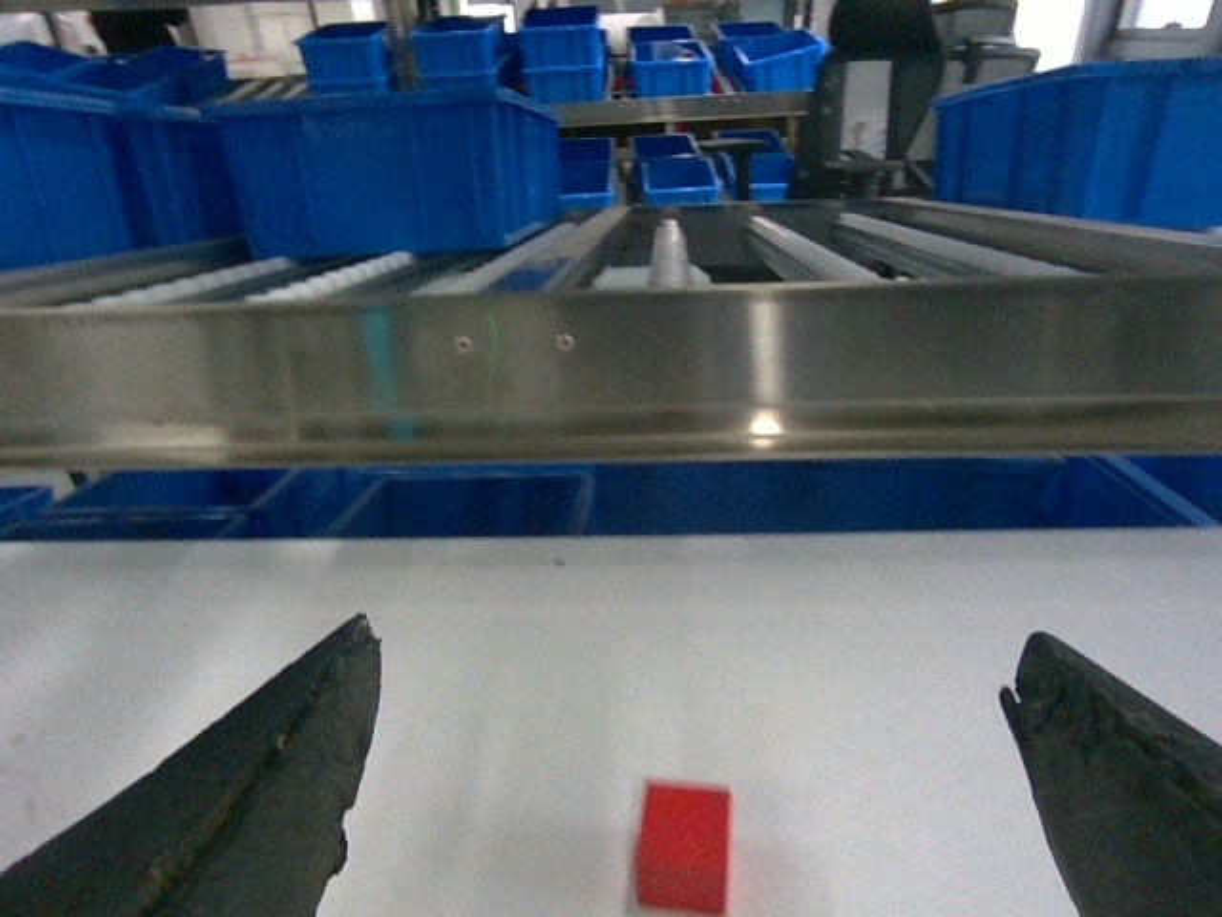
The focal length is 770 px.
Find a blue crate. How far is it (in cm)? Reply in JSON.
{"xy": [422, 172], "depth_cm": 85.9}
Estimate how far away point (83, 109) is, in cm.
76.4
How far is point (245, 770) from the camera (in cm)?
7.0
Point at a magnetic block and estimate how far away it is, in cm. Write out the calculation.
Position in the image: (684, 820)
Opposite edges: (639, 845), (728, 851)
Size in the image = sqrt((728 - 639)**2 + (851 - 845)**2) = 89 px
Actual size ~ 3.4 cm
Depth = focal length * actual size / size in the image = 770 * 3.4 / 89 = 29.4 cm
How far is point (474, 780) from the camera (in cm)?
35.9
